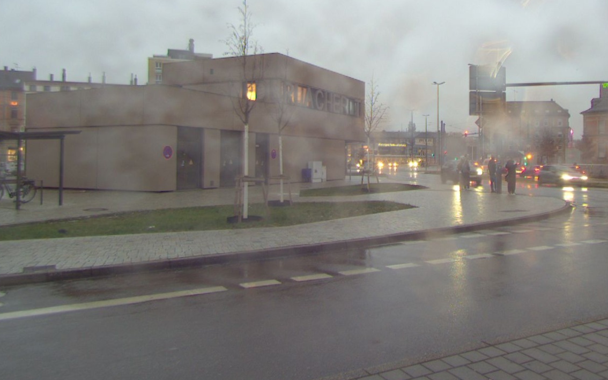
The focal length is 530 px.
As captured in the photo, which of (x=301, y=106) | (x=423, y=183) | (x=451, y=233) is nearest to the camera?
(x=451, y=233)

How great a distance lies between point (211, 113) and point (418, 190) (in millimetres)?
10822

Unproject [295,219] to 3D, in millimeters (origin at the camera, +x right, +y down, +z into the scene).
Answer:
(-189, 660, 12714)

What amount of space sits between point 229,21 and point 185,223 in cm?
493

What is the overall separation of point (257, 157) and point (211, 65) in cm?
694

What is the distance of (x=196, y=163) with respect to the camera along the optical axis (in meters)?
26.1

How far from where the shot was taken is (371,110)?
26.3 metres

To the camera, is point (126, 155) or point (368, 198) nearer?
point (368, 198)

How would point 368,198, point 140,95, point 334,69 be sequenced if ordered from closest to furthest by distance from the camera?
point 368,198, point 140,95, point 334,69

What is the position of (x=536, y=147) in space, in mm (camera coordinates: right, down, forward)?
(33433, -5727, 72901)

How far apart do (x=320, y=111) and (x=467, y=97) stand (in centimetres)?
1276

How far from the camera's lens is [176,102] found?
24254mm

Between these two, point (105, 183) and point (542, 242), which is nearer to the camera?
point (542, 242)

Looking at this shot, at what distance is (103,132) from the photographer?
25.1m

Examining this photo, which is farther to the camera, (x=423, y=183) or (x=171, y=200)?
(x=423, y=183)

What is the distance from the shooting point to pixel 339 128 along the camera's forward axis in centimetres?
3886

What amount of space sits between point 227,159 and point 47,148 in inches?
337

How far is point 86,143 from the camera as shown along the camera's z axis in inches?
1014

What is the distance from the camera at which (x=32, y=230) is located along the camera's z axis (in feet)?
38.9

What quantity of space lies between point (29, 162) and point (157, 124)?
8.66 m

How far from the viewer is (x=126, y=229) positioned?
11.7 meters

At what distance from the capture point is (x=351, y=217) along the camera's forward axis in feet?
41.1

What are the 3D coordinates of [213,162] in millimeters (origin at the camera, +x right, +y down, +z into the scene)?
(-4431, -1345, 26787)
